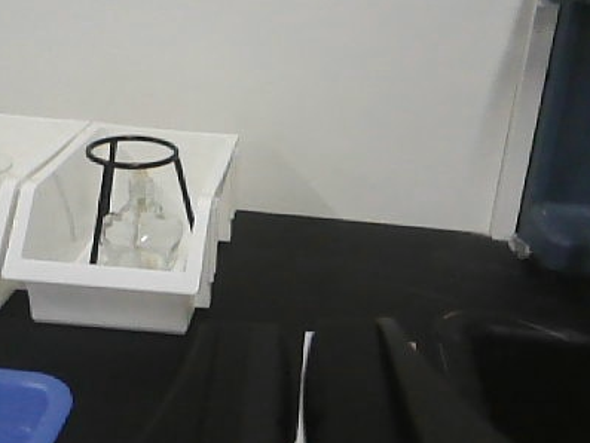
the surface at (69, 311) z distance from camera: 61 centimetres
camera-nearest of the surface at (292, 171) and the surface at (76, 367): The surface at (76, 367)
the surface at (237, 66) distance from lens: 79 centimetres
the surface at (85, 118) observed depth: 83 centimetres
real distance the surface at (85, 118) to the surface at (69, 311): 29 centimetres
